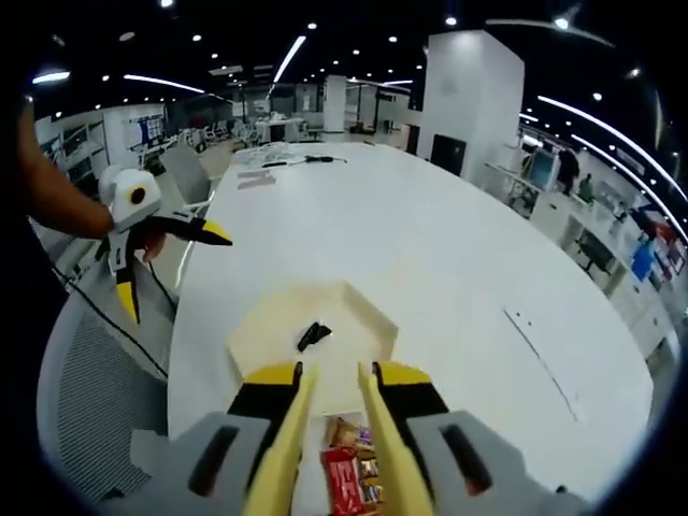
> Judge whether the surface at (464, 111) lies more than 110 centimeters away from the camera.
Yes
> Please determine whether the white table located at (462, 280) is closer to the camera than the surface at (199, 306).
No
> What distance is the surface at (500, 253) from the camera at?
50.2 centimeters
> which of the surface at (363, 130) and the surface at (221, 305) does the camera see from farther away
The surface at (363, 130)
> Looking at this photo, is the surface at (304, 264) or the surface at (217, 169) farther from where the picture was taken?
The surface at (217, 169)
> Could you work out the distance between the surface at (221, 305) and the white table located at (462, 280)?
45.1 centimeters
